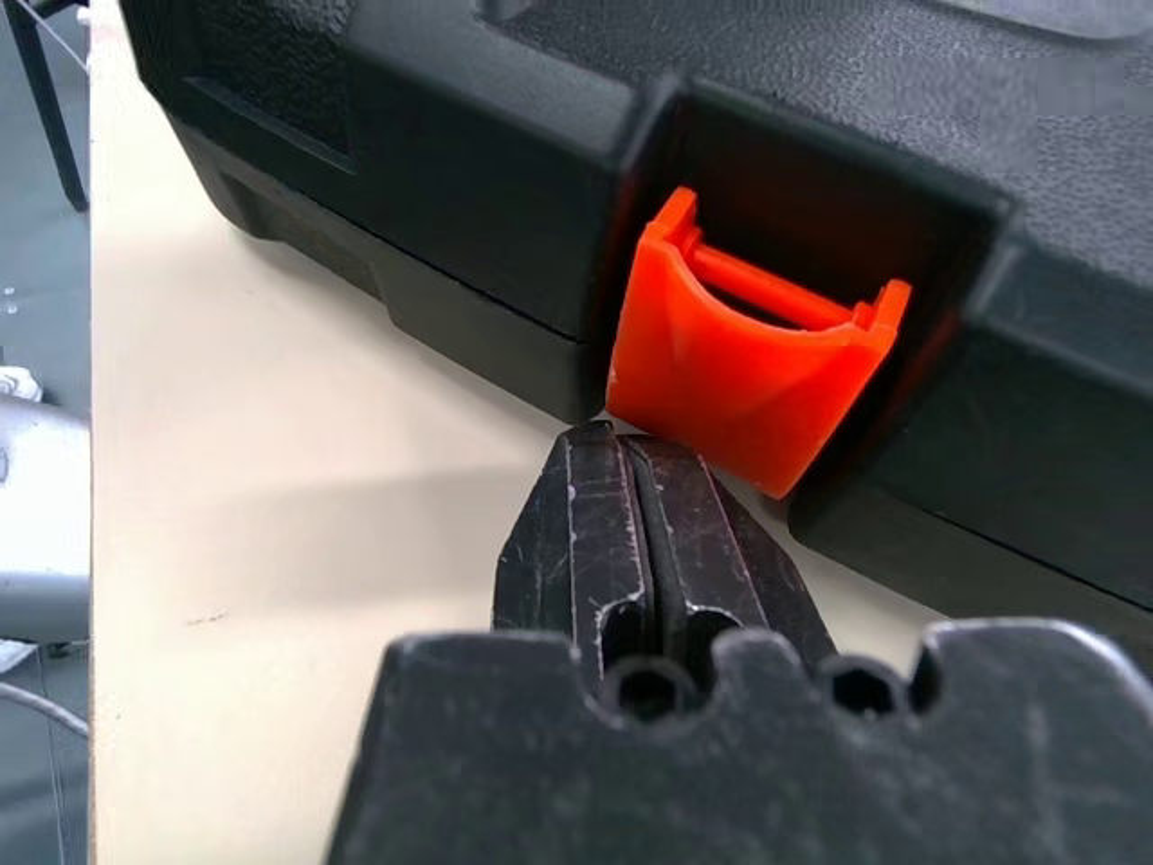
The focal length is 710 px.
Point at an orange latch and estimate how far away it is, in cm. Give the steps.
Position in the image: (755, 361)
Edge pixels: (626, 297), (856, 397)
Span in pixels = √((856 − 626)² + (397 − 297)²) = 251 px
Actual span ≈ 2.6 cm
Distance from the camera = focal length × actual span / span in pixels = 710 × 2.6 / 251 = 7.4 cm
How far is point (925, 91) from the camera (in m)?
0.072
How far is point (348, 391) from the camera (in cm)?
12.1
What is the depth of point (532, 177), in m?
0.076
